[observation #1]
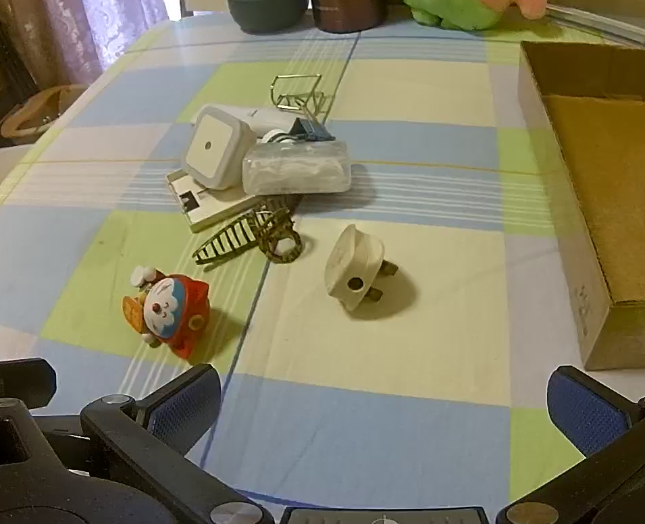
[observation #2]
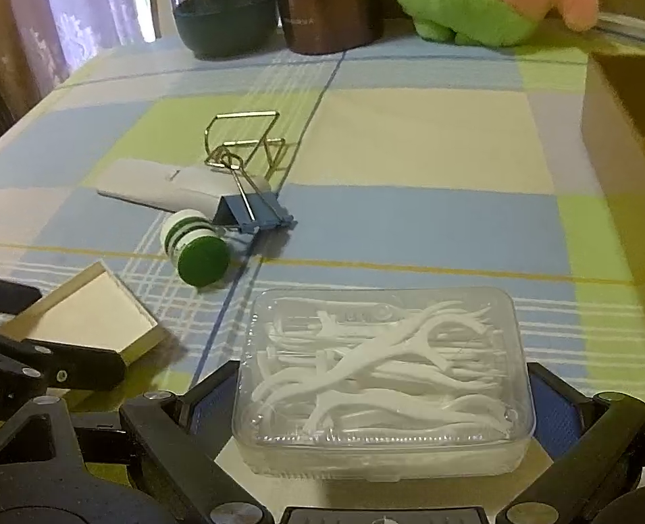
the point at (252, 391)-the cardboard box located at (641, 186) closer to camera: The point at (252, 391).
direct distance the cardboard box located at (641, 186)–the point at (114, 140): 0.41 m.
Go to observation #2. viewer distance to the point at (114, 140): 0.42 m.
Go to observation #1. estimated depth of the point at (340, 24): 0.65 m.
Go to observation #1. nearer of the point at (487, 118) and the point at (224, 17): The point at (487, 118).
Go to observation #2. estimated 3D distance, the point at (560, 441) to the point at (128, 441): 0.09 m.
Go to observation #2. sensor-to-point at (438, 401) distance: 0.12 m.
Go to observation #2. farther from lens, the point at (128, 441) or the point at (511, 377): The point at (511, 377).
